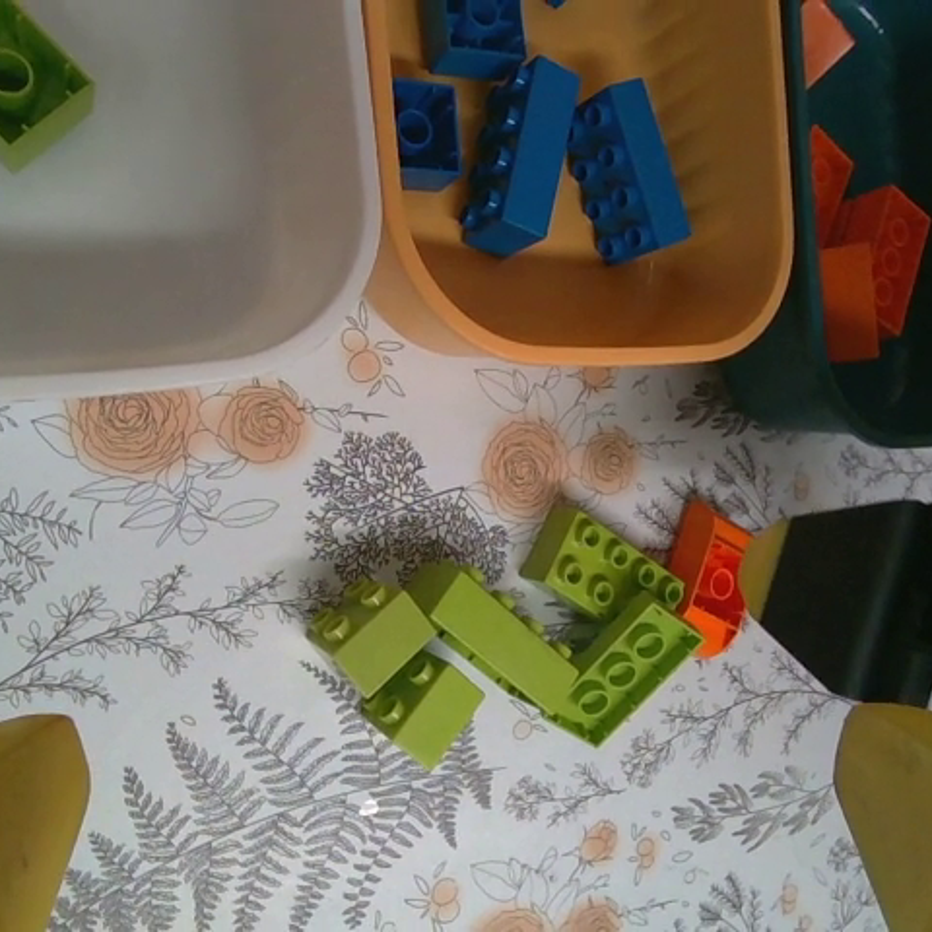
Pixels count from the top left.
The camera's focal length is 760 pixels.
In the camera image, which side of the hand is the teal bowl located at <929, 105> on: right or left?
right

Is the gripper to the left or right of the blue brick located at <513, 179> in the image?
left

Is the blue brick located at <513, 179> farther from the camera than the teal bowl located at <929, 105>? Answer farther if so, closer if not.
closer

